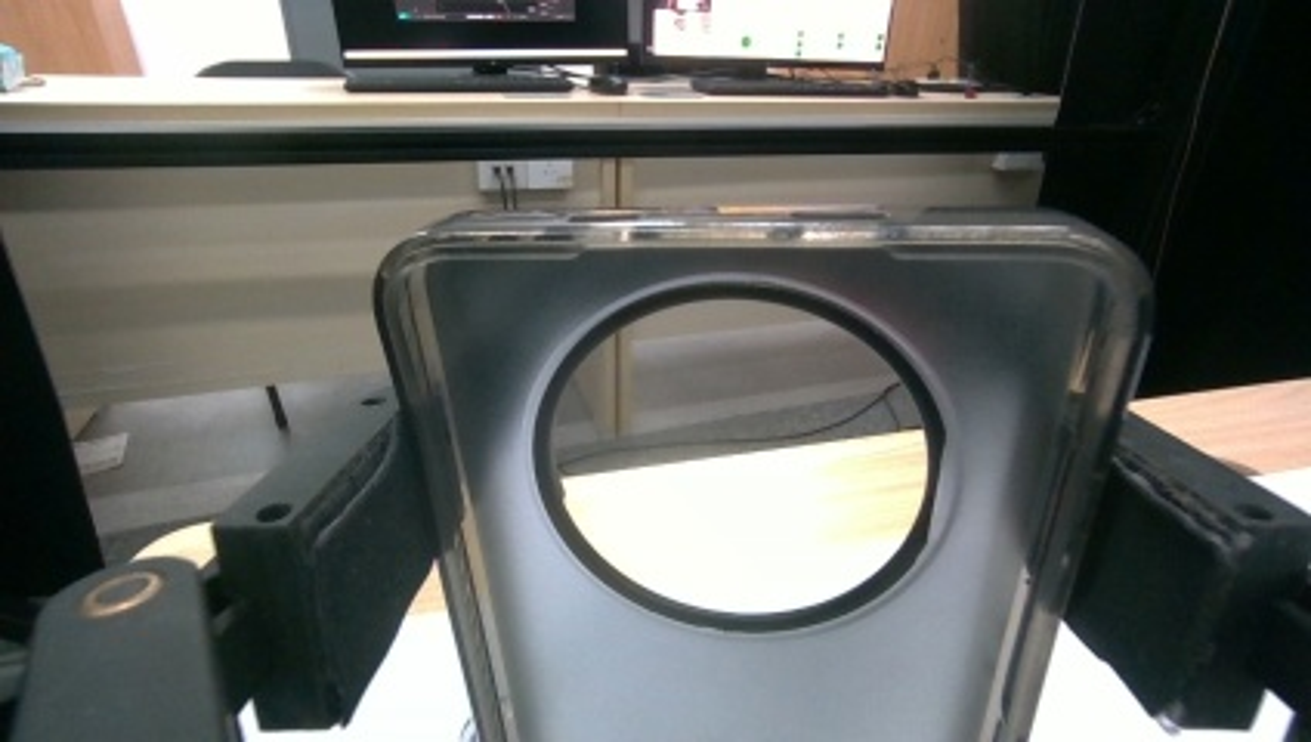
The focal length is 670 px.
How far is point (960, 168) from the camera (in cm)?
154.3
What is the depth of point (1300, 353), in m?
1.205
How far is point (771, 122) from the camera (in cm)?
97.6
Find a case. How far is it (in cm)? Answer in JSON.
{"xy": [994, 298], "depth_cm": 6.7}
